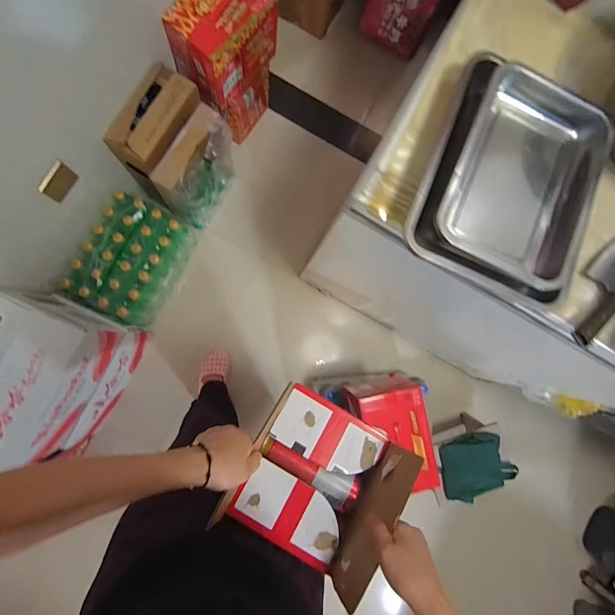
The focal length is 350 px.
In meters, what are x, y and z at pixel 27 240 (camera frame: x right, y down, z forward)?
(-0.705, -0.169, 0.876)

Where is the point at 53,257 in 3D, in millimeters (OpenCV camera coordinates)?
(-702, -138, 961)

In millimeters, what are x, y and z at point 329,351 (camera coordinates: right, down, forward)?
(86, 173, 1388)

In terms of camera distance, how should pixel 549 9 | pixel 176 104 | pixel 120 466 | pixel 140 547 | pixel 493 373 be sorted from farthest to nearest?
pixel 493 373 → pixel 176 104 → pixel 549 9 → pixel 140 547 → pixel 120 466

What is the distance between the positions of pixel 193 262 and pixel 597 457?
1.77 meters

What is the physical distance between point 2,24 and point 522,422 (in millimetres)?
2023

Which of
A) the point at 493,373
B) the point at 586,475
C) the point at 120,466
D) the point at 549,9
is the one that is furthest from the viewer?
the point at 586,475

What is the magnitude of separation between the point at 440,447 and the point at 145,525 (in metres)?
0.96

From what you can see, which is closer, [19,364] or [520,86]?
[520,86]

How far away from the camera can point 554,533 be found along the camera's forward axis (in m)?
1.42

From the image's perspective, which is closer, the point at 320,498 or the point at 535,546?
the point at 320,498

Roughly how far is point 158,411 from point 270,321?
51.0 centimetres

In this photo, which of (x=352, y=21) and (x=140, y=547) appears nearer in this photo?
(x=140, y=547)

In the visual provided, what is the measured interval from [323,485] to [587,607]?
59.24 inches

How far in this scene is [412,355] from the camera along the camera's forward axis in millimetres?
1365

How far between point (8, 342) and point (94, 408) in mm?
362

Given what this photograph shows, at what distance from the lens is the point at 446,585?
1436 millimetres

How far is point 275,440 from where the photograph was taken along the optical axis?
0.53m

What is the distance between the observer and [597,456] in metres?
1.41

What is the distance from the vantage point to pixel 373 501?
49.0cm

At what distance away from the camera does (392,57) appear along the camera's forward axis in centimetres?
141.8

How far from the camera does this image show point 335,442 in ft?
1.75

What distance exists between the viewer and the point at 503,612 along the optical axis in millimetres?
1390
